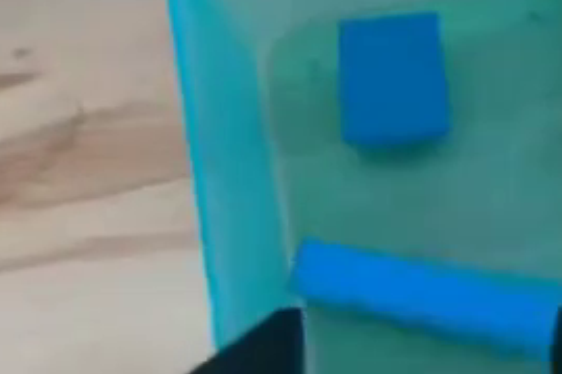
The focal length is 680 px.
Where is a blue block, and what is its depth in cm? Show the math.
Position in the image: (391, 65)
Edges: (387, 18), (397, 145)
Span in pixels = √((397 − 387)² + (145 − 18)²) = 127 px
Real span ≈ 4.3 cm
Depth = focal length × real span ÷ span in pixels = 680 × 4.3 ÷ 127 = 23.0 cm
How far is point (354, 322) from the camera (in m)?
0.208
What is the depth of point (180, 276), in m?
0.222
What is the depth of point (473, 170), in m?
0.217
